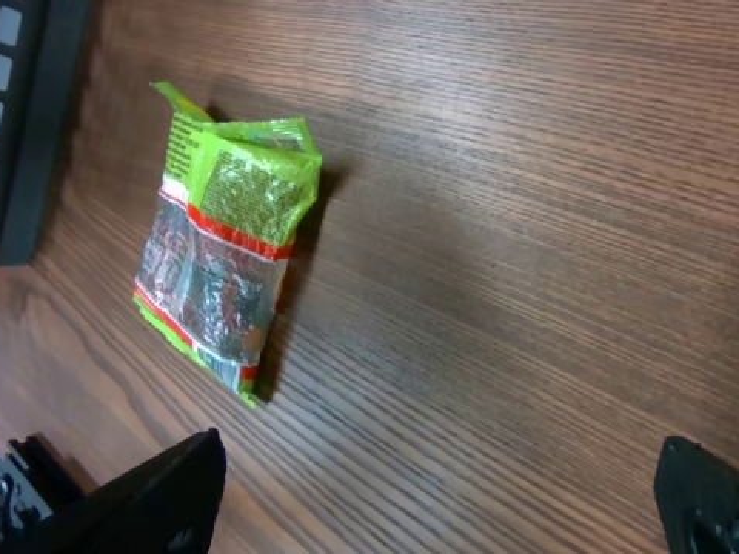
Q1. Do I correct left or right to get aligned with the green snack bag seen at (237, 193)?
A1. left

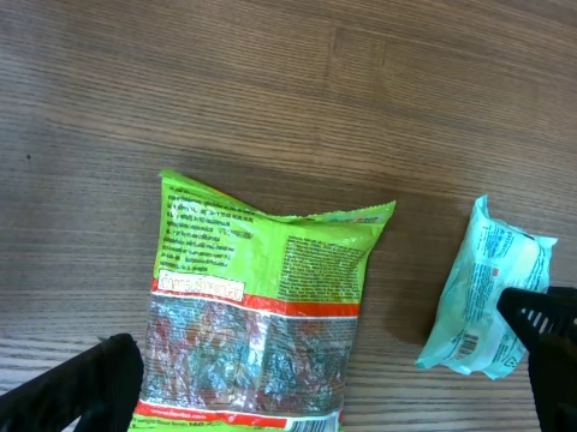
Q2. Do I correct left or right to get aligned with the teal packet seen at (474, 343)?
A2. right

